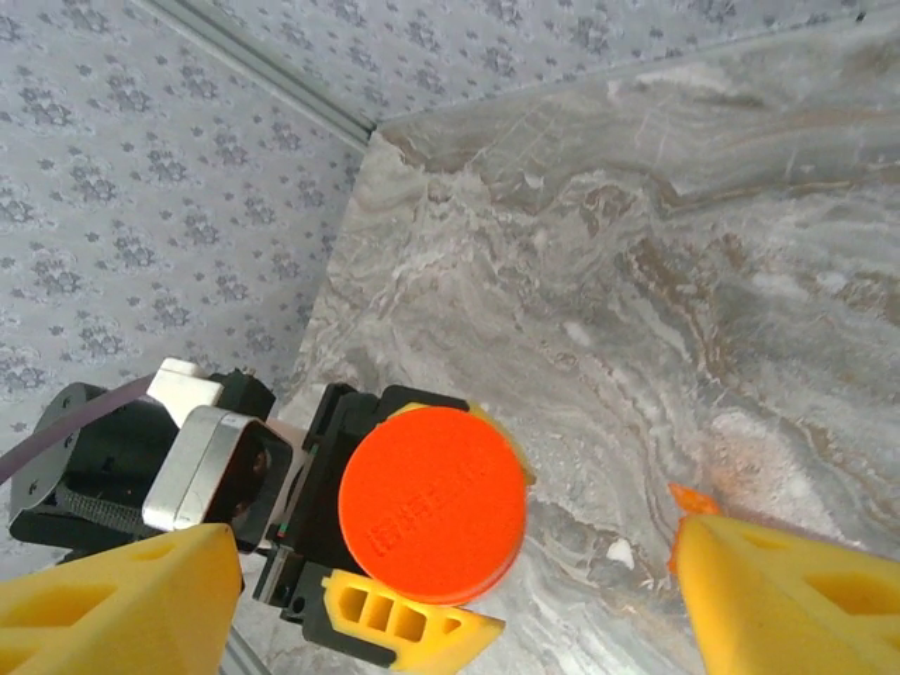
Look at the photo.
How far do the fingertips need to slide left or right to match up with the orange cap at pixel (432, 484)? 0.006 m left
Along the approach direction, how far is the orange cap at pixel (432, 484) past the fingertips? approximately 0.044 m
